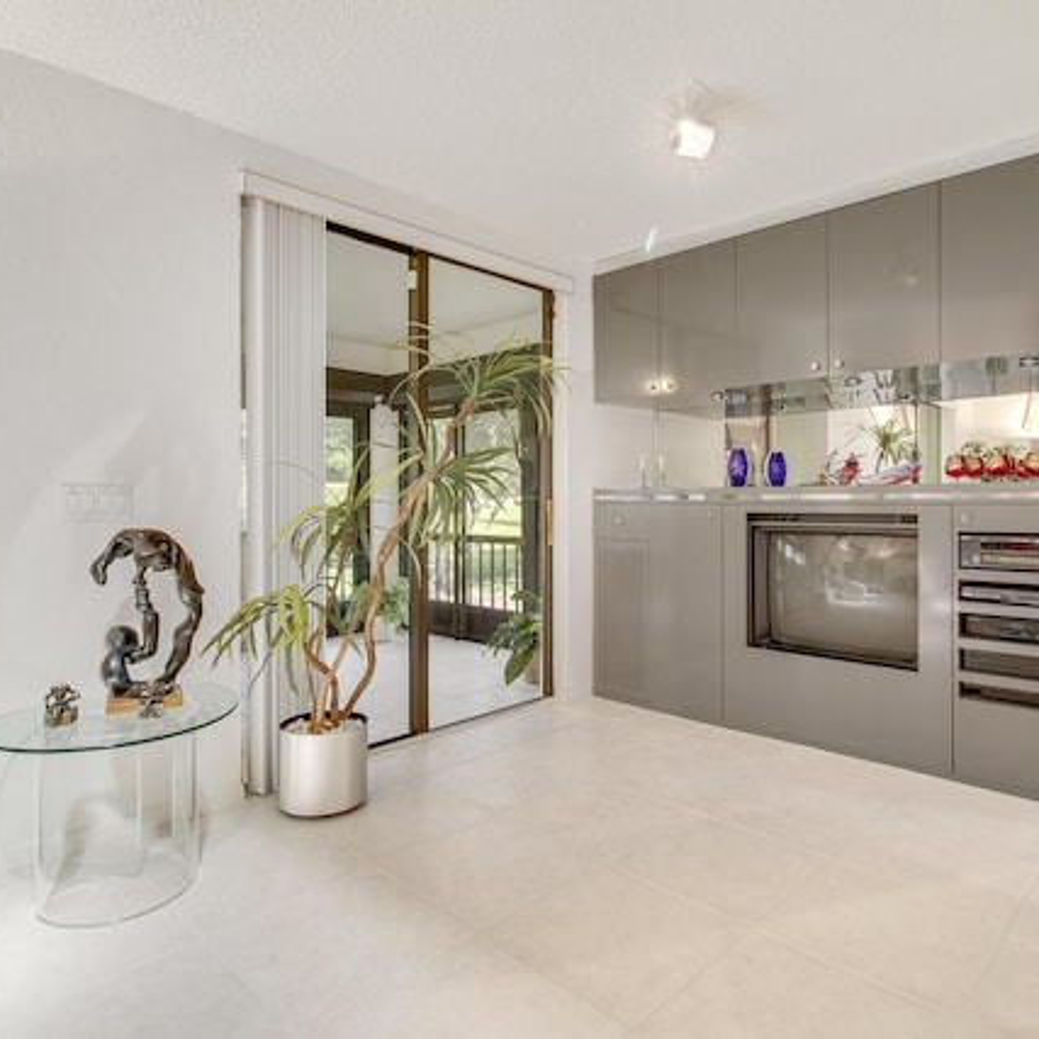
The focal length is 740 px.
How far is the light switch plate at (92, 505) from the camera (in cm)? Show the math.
Endpoints: (60, 502), (133, 502)
True span ~ 25.0 cm
Span in pixels = 133 - 60 = 73 px
Depth = focal length * true span / span in pixels = 740 * 25.0 / 73 = 253.4 cm
